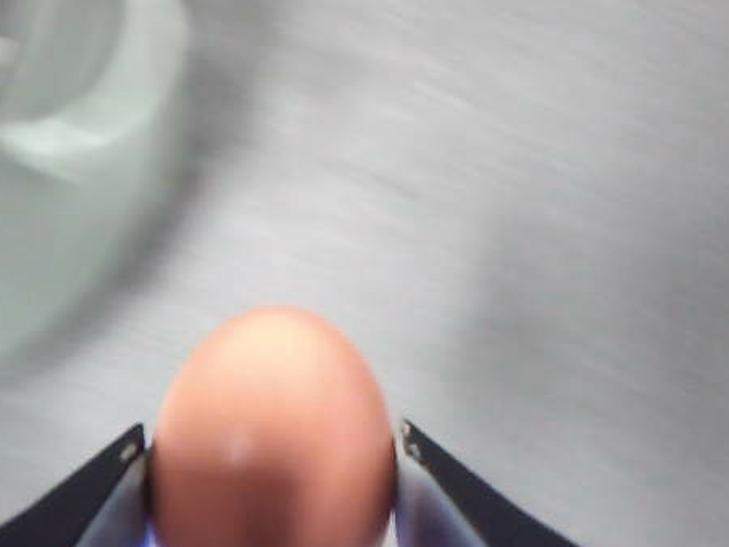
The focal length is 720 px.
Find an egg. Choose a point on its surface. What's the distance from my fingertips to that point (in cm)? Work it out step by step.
Where the fingertips would meet: pixel (271, 442), depth ≈ 13.4 cm
Egg: pixel (271, 467), depth ≈ 10.6 cm
Forward = object depth − fingertip depth = 10.6 − 13.4 = -2.8 cm
Right of the fingertips ≈ 0.0 cm
Down from the fingertips ≈ -0.2 cm
Total distance = √(forward² + right² + down²) = √((-2.8)² + 0.0² + (-0.2)²) = 2.8 cm
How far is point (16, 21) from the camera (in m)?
0.215
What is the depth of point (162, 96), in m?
0.216
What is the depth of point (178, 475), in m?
0.112
